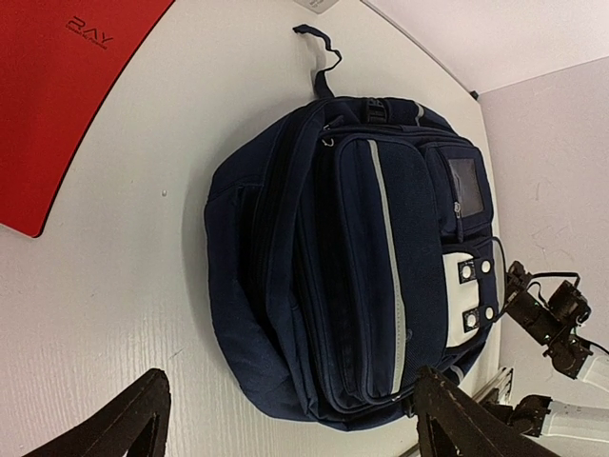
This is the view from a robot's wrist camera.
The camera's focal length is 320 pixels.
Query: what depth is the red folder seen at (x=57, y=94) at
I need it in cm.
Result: The red folder seen at (x=57, y=94) sits about 17.3 cm away.
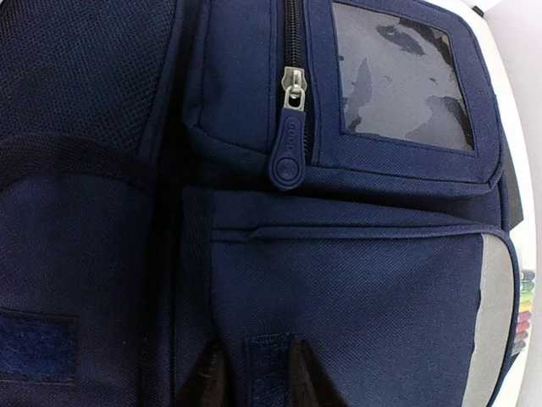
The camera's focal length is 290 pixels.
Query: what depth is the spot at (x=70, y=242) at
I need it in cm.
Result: The spot at (x=70, y=242) sits about 6.8 cm away.
